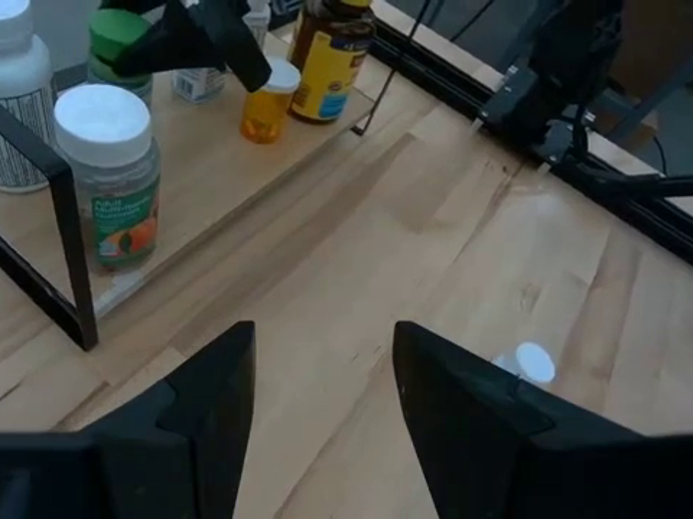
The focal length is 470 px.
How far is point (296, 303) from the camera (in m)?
0.412
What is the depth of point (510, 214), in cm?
56.8
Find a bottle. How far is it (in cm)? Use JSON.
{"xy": [106, 142], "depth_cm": 24.3}
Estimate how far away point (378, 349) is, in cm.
40.7
